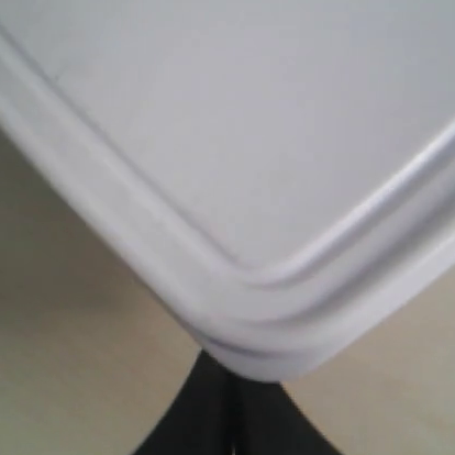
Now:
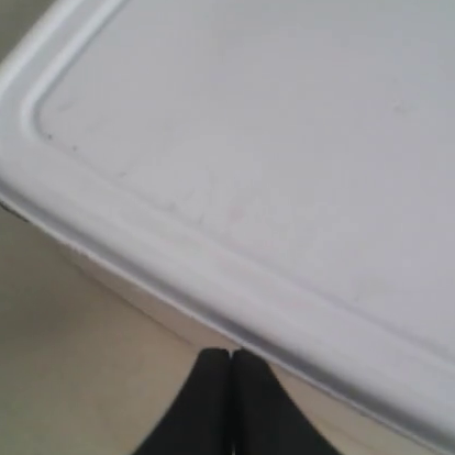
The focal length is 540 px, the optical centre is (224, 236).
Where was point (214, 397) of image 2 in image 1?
on the gripper
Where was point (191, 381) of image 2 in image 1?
on the gripper
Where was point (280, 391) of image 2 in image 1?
on the gripper
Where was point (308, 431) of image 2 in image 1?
on the gripper
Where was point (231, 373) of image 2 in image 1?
on the gripper
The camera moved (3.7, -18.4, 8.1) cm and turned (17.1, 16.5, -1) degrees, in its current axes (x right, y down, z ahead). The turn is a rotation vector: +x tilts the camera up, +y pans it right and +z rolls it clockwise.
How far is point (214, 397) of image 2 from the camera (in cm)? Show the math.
Match in image 1: it moves with the camera, so can't triangulate
Estimated depth: about 9.3 cm
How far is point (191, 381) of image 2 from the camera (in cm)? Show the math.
Match in image 1: it moves with the camera, so can't triangulate
Estimated depth: about 9.9 cm
